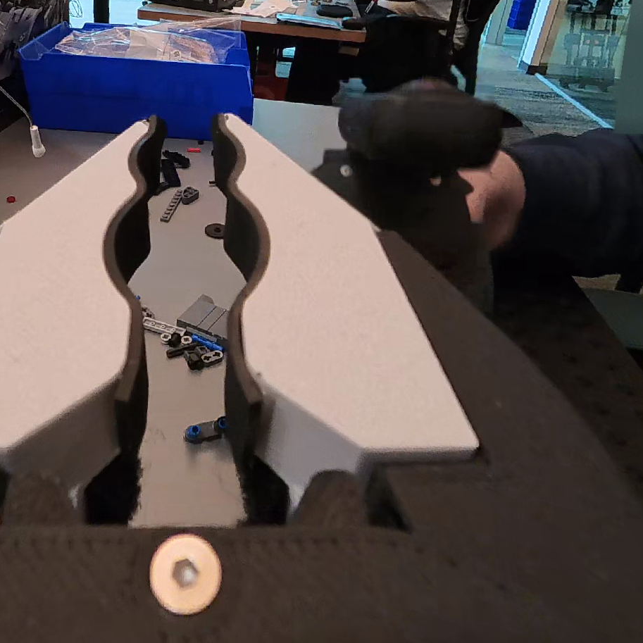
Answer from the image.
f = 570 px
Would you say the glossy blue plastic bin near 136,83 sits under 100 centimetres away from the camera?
yes
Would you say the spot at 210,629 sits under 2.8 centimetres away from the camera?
no
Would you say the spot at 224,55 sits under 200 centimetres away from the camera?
yes
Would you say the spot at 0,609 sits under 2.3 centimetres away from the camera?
no
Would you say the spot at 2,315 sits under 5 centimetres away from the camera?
no
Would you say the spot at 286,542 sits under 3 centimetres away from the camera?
no
